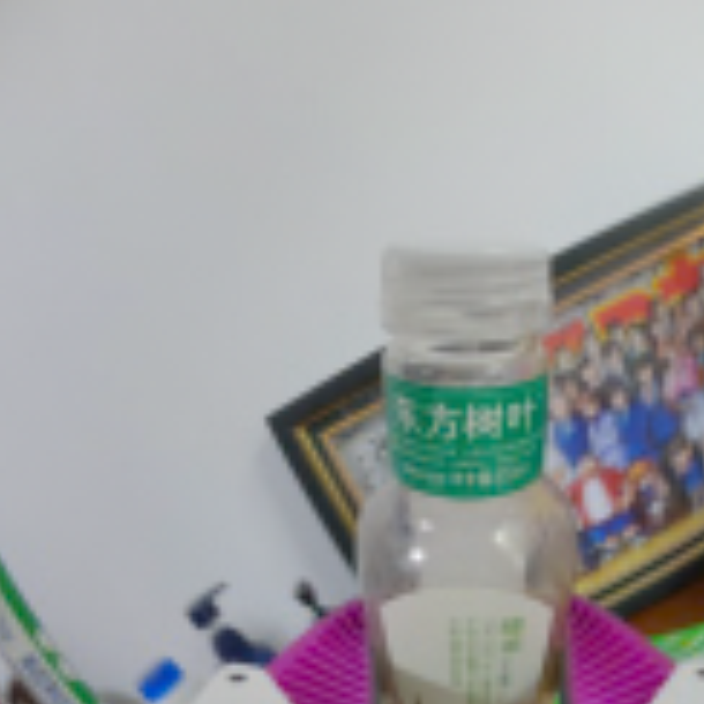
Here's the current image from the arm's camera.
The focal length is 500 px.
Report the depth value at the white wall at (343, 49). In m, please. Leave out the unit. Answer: 0.499
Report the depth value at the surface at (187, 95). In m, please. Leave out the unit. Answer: 0.542
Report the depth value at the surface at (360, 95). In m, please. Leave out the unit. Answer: 0.498
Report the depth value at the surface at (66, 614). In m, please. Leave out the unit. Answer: 0.659
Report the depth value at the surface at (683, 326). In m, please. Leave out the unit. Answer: 0.396
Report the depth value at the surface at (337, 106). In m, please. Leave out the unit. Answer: 0.505
